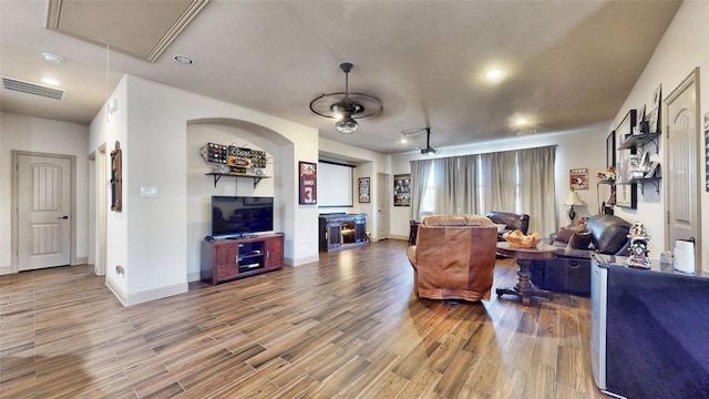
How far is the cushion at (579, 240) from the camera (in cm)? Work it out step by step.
Opposite edges: (568, 240), (592, 240)
Physical span ≈ 28.6 cm
Apparent span = 592 - 568 = 24 px
Focal length ≈ 280 px
Depth = focal length * physical span / apparent span = 280 * 28.6 / 24 = 333.7 cm
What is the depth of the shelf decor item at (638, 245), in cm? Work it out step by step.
Opposite edges: (638, 222), (638, 268)
Physical span ≈ 28.6 cm
Apparent span = 268 - 222 = 46 px
Depth = focal length * physical span / apparent span = 280 * 28.6 / 46 = 174.1 cm
